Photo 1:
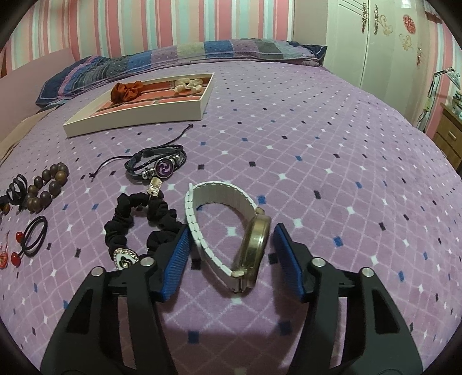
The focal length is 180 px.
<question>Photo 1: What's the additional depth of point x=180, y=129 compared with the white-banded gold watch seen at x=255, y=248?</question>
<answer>Approx. 6.6 in.</answer>
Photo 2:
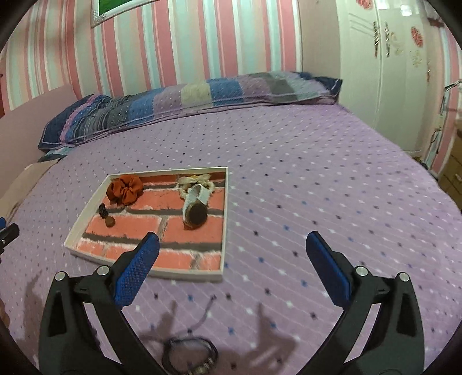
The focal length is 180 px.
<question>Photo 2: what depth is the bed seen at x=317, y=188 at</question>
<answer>Approx. 13.9 in.</answer>
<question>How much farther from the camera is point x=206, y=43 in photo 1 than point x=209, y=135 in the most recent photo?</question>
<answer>7.8 in.</answer>
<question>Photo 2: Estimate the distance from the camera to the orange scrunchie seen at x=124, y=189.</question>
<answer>Approx. 14.1 in.</answer>
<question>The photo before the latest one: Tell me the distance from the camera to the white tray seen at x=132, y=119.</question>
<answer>Approx. 10.4 in.</answer>
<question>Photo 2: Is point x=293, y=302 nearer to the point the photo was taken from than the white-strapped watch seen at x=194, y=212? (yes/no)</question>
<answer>Yes.</answer>
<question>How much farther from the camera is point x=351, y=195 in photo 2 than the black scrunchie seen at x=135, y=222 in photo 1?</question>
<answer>7.5 in.</answer>
